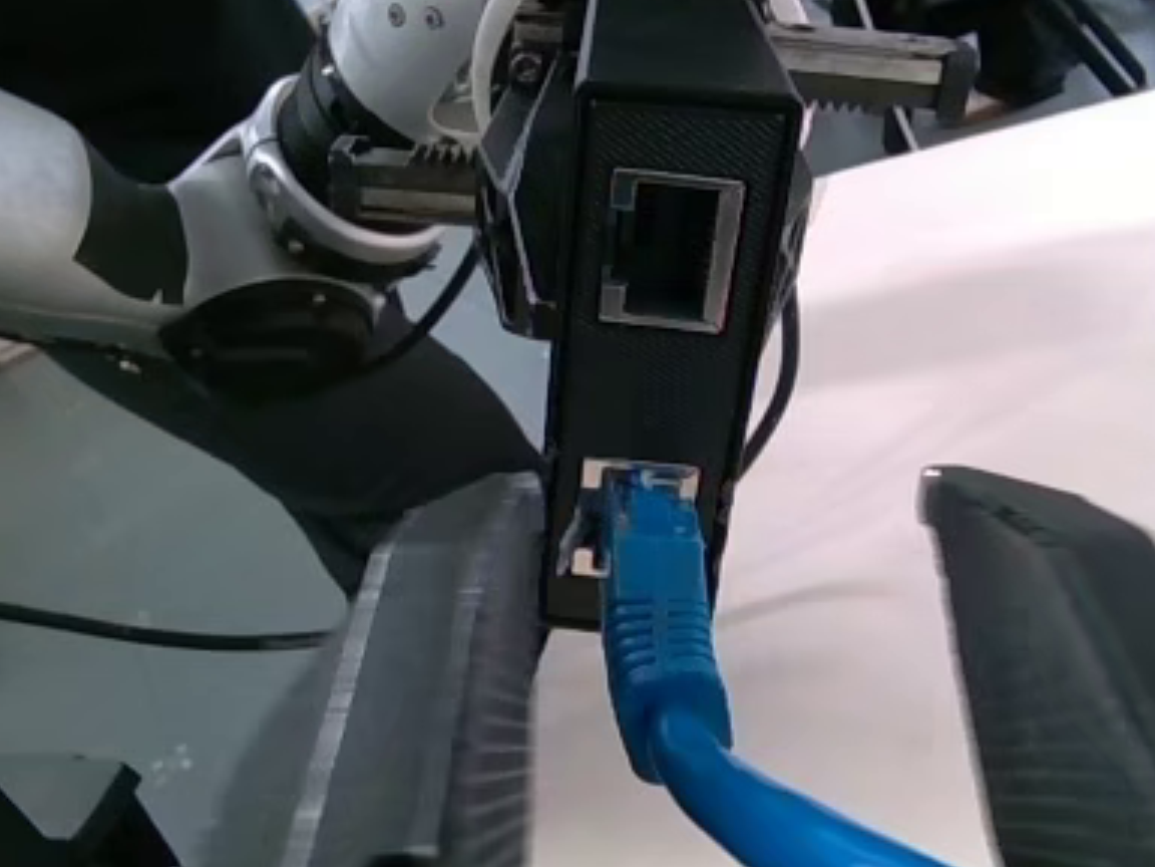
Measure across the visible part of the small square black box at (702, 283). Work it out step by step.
Physical size ~ 2.3 cm
Edges: (565, 273), (781, 290)
Apparent size = sqrt((781 - 565)**2 + (290 - 273)**2) = 217 px
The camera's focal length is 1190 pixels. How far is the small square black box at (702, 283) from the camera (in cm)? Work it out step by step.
Distance from the camera = focal length * physical size / apparent size = 1190 * 2.3 / 217 = 12.6 cm
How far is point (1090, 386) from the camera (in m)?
0.37
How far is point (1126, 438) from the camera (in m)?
0.34
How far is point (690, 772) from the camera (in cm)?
8.5
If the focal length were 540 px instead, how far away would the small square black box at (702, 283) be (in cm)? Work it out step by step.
Distance from the camera = focal length * physical size / apparent size = 540 * 2.3 / 217 = 5.7 cm
